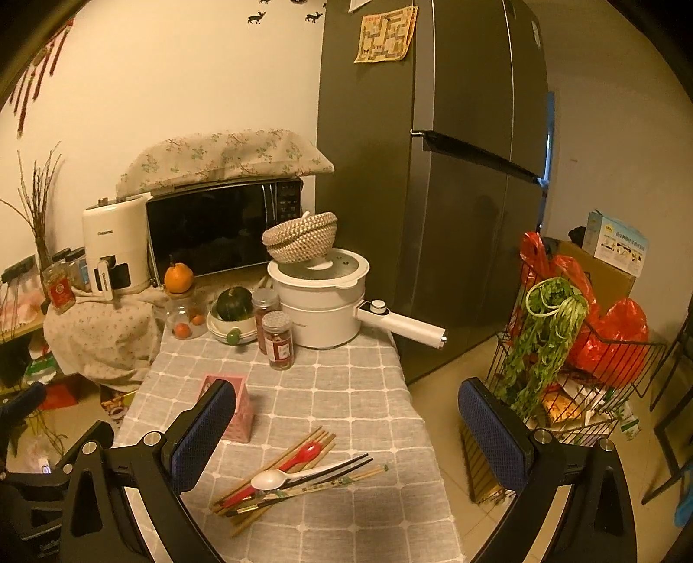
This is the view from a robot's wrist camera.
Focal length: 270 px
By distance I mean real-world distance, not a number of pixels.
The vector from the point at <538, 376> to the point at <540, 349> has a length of 4.1 centimeters.
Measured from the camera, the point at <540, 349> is 31.3 centimeters away.
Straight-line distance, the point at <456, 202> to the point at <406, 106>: 28.3 centimeters.
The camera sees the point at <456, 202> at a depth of 62.0 centimeters.
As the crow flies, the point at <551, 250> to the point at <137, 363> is 282.8 centimeters.
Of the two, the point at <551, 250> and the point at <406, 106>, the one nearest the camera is the point at <406, 106>.
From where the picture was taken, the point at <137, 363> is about 64.1 centimeters away.
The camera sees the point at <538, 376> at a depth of 31.0 centimeters.
